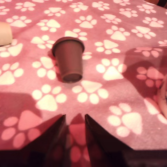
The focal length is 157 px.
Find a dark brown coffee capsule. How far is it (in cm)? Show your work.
Pixel: (68, 58)
Edge pixels: (66, 37), (66, 82)
Apparent size = 82 − 37 = 45 px
Actual size ≈ 4.6 cm
Distance from the camera = focal length × actual size / apparent size = 157 × 4.6 / 45 = 16.0 cm
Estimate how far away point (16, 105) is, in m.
0.143
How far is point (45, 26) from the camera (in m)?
0.221
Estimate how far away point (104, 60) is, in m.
0.180
